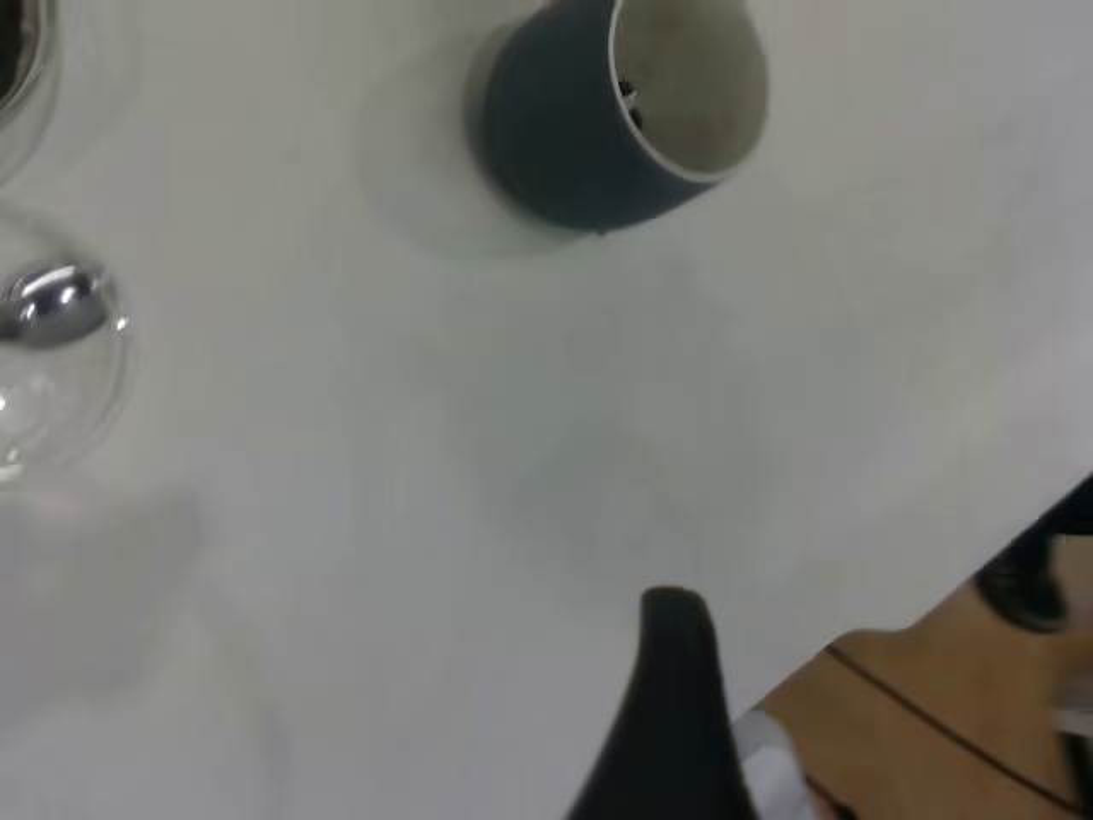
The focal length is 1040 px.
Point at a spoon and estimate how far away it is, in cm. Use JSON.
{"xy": [55, 306], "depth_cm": 34.9}
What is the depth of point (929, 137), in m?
0.60
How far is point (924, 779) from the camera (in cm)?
161.1
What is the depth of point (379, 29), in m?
0.42
